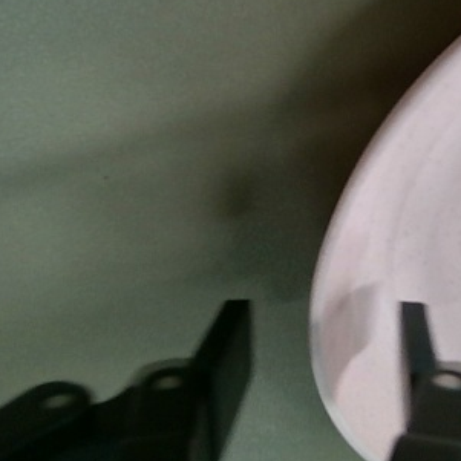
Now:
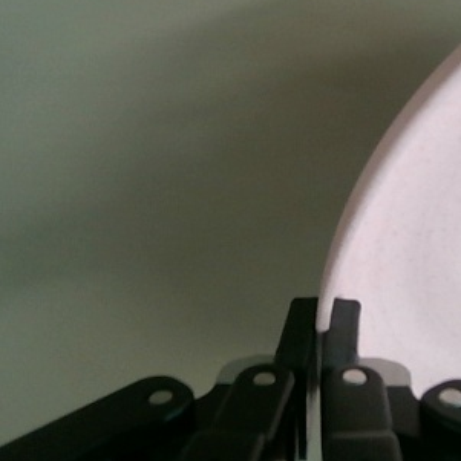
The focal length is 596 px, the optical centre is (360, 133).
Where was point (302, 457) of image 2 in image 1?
on the gripper
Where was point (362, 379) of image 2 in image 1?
on the gripper
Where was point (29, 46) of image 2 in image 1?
out of view
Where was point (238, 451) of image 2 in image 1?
on the gripper
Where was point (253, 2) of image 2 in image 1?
out of view
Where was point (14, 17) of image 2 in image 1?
out of view
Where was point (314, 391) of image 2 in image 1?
on the gripper
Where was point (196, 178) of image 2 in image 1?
out of view
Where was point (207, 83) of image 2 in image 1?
out of view
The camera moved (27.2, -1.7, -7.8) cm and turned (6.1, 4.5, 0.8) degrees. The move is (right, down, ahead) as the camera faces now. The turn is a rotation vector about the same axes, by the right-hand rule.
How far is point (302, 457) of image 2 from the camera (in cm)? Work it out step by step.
In image 1: it moves with the camera, so can't triangulate
Estimated depth ≈ 13.4 cm
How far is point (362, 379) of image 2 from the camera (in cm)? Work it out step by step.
In image 1: it moves with the camera, so can't triangulate
Estimated depth ≈ 11.9 cm
